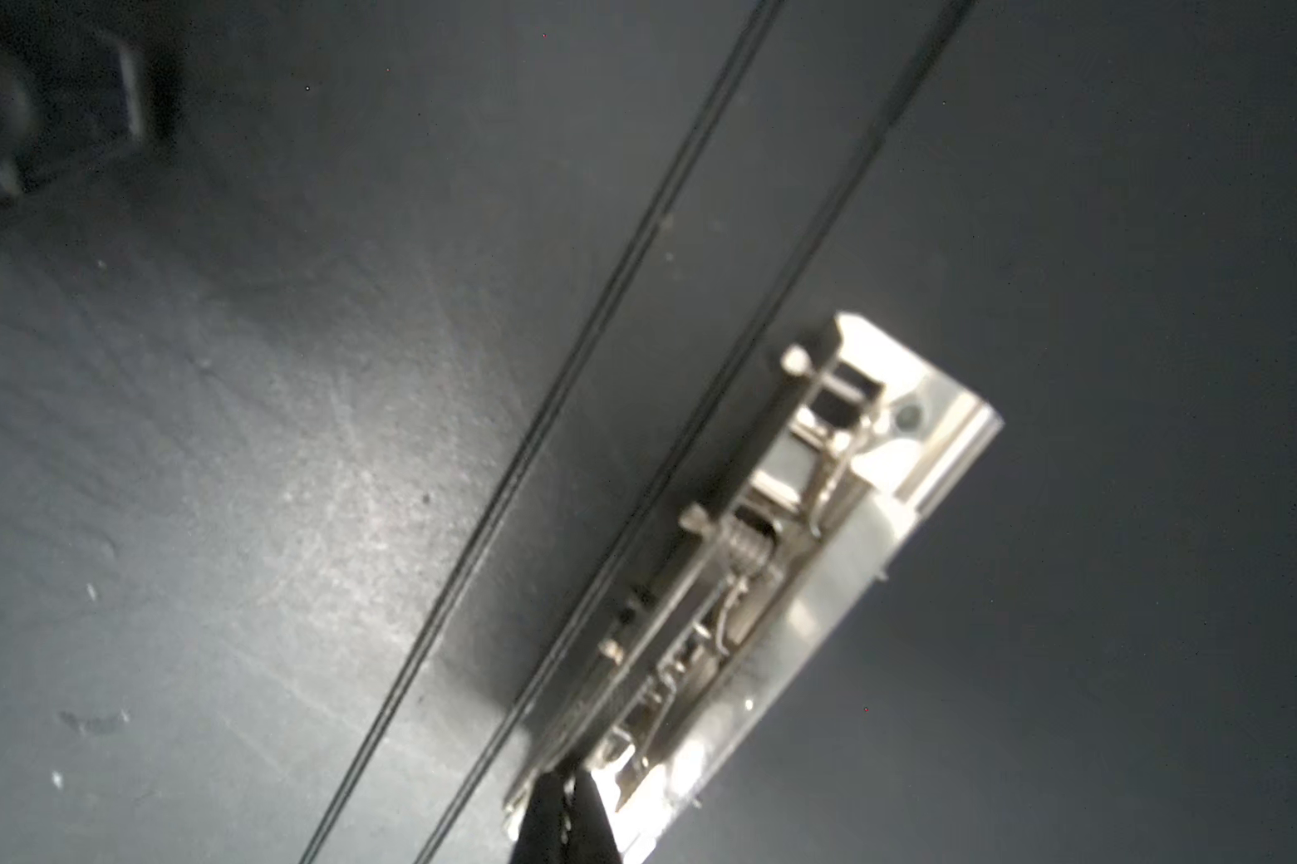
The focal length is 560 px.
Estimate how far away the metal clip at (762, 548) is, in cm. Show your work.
Actual size ≈ 8.0 cm
Endpoints: (583, 768), (919, 358)
Size in the image = √((919 - 583)² + (768 - 358)²) = 530 px
Distance from the camera = focal length · actual size / size in the image = 560 · 8.0 / 530 = 8.5 cm
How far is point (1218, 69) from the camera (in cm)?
6.8
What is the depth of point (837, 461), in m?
0.081
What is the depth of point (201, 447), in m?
0.087
